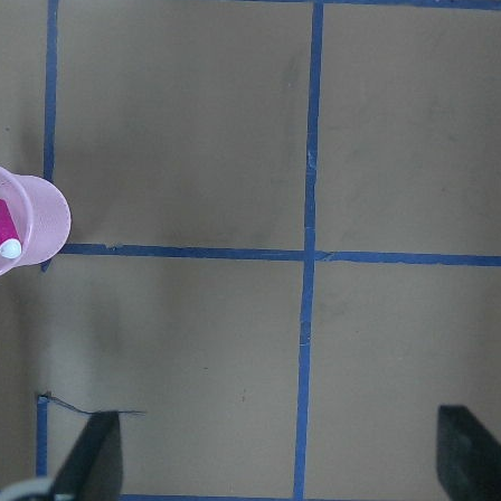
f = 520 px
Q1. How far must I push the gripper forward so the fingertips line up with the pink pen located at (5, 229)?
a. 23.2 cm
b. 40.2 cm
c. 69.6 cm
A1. a

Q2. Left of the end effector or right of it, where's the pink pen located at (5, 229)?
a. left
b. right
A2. a

